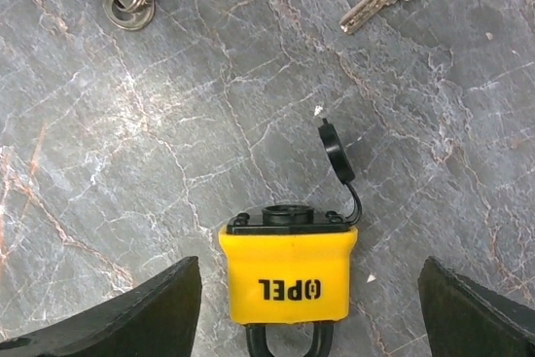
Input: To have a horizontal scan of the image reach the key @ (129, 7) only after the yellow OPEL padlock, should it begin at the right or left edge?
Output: Right
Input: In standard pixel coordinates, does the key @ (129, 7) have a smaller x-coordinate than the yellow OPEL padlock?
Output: Yes
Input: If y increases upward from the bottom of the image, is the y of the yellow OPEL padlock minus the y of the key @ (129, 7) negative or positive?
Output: Negative
